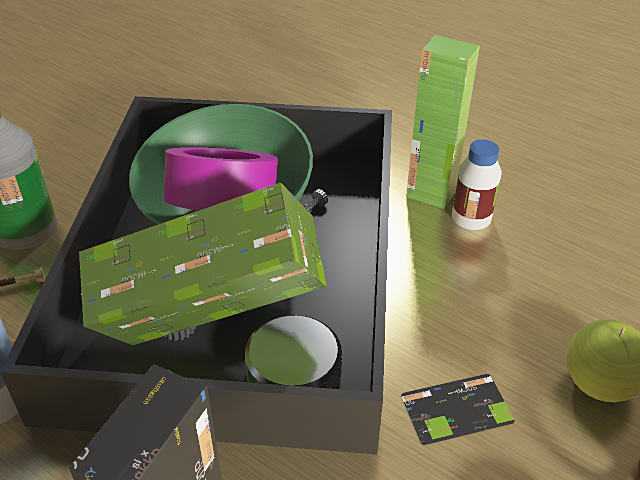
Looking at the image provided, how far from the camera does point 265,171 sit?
2.359 feet

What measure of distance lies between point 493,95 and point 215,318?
549 mm

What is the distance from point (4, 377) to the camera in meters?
0.598

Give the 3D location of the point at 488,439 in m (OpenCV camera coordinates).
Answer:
(0.142, 0.168, 0.638)

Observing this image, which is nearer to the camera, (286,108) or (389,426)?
(389,426)

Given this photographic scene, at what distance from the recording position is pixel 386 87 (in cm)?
104.3

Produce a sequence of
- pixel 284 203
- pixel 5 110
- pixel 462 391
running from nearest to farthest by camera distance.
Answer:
pixel 284 203
pixel 462 391
pixel 5 110

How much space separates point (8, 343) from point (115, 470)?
0.782ft

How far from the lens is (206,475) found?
527mm

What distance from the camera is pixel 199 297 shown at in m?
0.628

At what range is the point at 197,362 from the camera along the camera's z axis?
692 mm

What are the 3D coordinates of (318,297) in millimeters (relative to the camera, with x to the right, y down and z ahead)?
(-1, 57, 752)

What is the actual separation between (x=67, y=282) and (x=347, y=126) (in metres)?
0.363

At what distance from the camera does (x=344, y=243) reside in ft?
2.654

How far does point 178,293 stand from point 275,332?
0.332ft

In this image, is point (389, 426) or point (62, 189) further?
point (62, 189)

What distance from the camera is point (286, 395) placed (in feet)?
1.908

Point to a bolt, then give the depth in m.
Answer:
(317,199), 0.843 m
